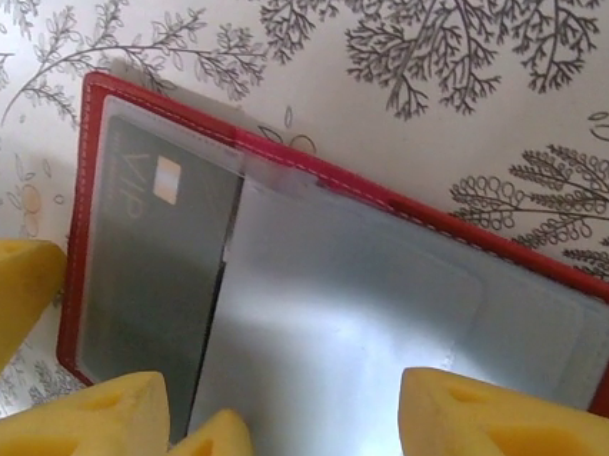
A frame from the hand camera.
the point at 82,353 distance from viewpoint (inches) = 7.4
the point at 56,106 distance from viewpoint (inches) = 7.1
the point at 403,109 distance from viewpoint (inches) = 4.4
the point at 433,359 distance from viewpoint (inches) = 4.4
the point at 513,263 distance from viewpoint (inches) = 4.0
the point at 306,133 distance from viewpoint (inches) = 5.0
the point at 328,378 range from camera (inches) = 5.0
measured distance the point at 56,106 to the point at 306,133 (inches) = 4.0
